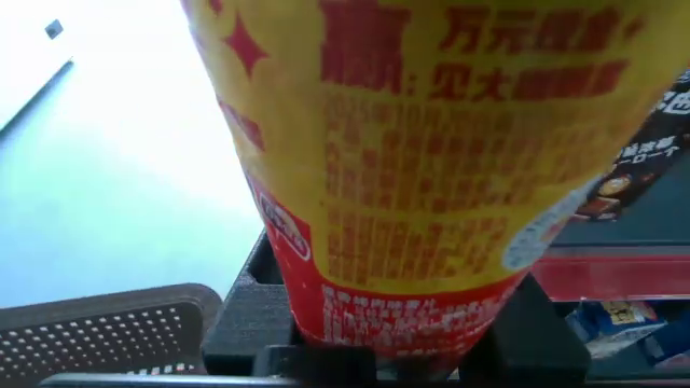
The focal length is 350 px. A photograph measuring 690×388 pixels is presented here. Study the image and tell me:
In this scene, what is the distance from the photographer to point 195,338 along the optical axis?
31.3 centimetres

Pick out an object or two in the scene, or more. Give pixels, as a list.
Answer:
- chip canister (419, 162)

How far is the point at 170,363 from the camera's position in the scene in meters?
0.337
